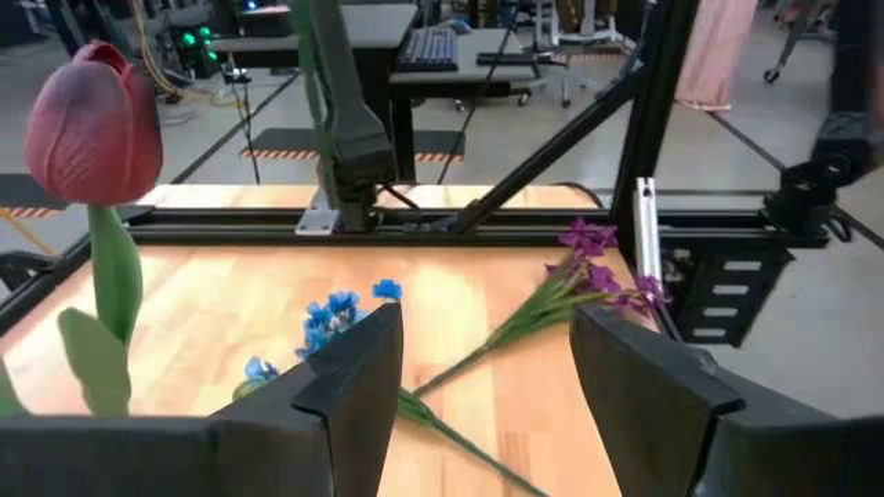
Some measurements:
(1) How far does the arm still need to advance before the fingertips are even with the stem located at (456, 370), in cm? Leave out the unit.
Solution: 28.1
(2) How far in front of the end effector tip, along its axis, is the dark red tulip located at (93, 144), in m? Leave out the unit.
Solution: 0.033
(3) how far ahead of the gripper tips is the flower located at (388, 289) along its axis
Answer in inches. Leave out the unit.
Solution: 14.0
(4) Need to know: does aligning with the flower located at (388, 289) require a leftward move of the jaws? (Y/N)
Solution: Y
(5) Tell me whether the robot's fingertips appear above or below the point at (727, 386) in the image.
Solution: above
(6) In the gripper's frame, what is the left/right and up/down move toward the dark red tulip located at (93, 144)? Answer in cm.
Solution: left 11.1, up 4.1
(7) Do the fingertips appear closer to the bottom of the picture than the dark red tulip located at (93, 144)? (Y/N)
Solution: Y
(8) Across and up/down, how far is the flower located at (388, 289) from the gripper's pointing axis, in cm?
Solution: left 7.4, down 15.2
